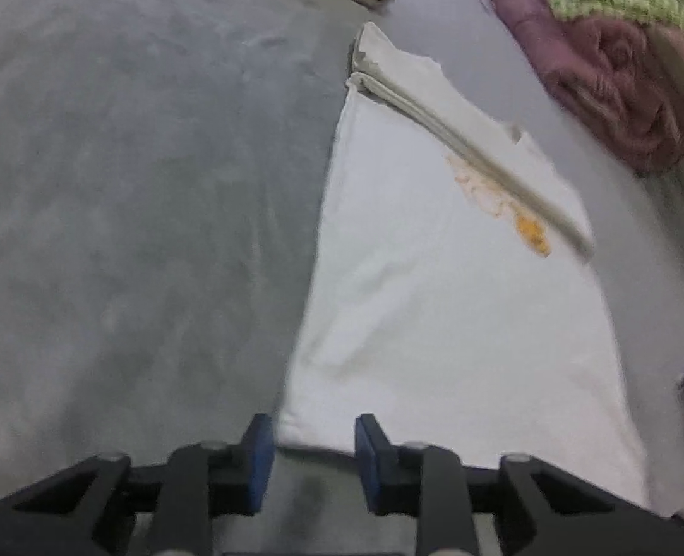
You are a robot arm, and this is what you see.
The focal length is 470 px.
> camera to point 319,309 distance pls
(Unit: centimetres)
23.2 centimetres, roughly.
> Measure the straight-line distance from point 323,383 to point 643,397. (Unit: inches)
Best guess: 16.8 inches.
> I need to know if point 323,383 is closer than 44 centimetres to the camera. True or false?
True.
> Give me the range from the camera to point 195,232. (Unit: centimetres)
Somewhere near 21.5 centimetres.
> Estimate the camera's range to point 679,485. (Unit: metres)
Maybe 0.415 metres.
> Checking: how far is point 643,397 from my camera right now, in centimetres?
About 44.1 centimetres from the camera.
